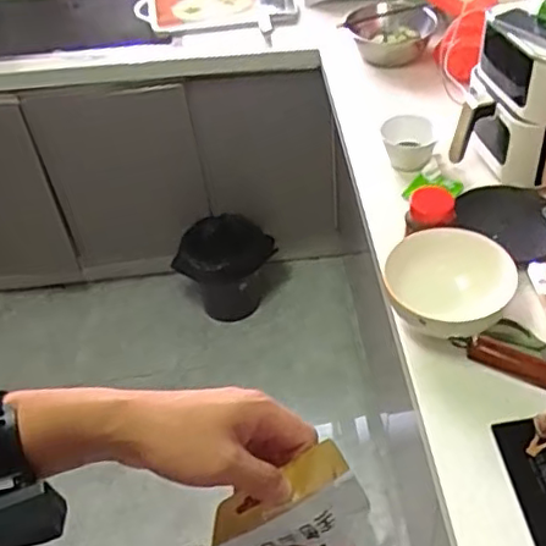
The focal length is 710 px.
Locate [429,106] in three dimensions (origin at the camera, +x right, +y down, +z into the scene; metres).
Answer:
(0.408, -0.434, 1.820)

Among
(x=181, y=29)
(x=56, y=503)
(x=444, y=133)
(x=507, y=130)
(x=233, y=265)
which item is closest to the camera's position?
(x=56, y=503)

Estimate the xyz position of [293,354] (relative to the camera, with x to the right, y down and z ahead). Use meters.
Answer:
(0.071, 0.270, 2.352)

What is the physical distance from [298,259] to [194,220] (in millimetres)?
382

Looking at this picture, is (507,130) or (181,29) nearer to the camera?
(507,130)

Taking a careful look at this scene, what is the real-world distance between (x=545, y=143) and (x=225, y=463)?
993 mm

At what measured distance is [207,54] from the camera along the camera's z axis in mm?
1828

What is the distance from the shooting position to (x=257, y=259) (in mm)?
2170

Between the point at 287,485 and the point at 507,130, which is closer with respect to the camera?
the point at 287,485

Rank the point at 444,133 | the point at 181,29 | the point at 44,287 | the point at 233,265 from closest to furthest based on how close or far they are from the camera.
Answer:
1. the point at 444,133
2. the point at 181,29
3. the point at 233,265
4. the point at 44,287

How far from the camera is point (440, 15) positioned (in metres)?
1.713

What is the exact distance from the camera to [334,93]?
188.8cm

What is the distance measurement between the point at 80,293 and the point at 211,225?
0.594 m

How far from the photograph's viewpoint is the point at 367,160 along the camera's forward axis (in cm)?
201.8

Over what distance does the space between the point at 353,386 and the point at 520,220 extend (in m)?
0.845

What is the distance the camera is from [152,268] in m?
2.429

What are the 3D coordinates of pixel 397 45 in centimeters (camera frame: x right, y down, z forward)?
(30.3, -55.3, 170.2)

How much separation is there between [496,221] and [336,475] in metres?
0.876

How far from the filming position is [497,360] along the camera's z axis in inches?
32.19

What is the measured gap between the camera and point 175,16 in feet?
6.411

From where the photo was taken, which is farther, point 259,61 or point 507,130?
point 259,61

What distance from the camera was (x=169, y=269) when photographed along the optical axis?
2.418 m

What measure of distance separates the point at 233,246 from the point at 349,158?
0.430 m
